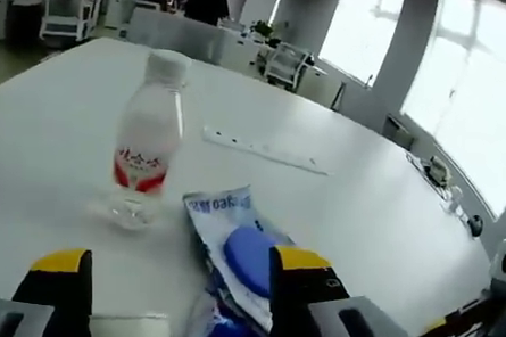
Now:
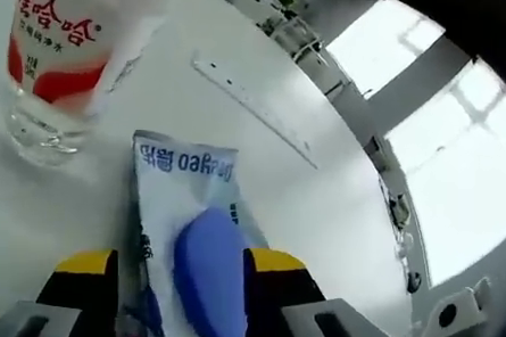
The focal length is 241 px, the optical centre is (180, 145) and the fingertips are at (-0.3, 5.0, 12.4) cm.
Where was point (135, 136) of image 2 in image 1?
[184, 198]
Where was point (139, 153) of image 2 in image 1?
[189, 207]
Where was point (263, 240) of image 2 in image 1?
[284, 237]
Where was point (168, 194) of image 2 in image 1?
[213, 224]
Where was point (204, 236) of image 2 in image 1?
[239, 240]
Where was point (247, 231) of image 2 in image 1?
[271, 234]
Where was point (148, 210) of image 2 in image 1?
[204, 234]
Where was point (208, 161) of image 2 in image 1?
[231, 199]
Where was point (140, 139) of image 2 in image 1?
[187, 199]
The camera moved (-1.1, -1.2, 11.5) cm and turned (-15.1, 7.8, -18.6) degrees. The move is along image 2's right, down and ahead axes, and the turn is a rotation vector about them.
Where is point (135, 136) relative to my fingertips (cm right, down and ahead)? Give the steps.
In image 1: (184, 198)
Lens distortion: too large to triangulate
Depth ≈ 16.3 cm
Right of the camera = (x - centre x) · depth / focal length = (135 - 180) · 16.3 / 241 = -3.0 cm
Down from the camera = (y - centre y) · depth / focal length = (136 - 145) · 16.3 / 241 = -0.6 cm
Offset = (right, down, depth) - fingertips = (-3.0, -0.6, 16.3) - (-0.3, 5.0, 12.4) = (-2.7, -5.6, 3.9) cm
Is that point where the fingertips would close? no
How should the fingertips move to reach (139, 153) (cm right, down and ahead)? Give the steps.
In image 1: (189, 207)
Lens distortion: too large to triangulate
Depth ≈ 16.0 cm
Right of the camera = (x - centre x) · depth / focal length = (139 - 180) · 16.0 / 241 = -2.7 cm
Down from the camera = (y - centre y) · depth / focal length = (153 - 145) · 16.0 / 241 = 0.5 cm
Offset = (right, down, depth) - fingertips = (-2.7, 0.5, 16.0) - (-0.3, 5.0, 12.4) = (-2.4, -4.5, 3.6) cm
Is that point where the fingertips would close? no
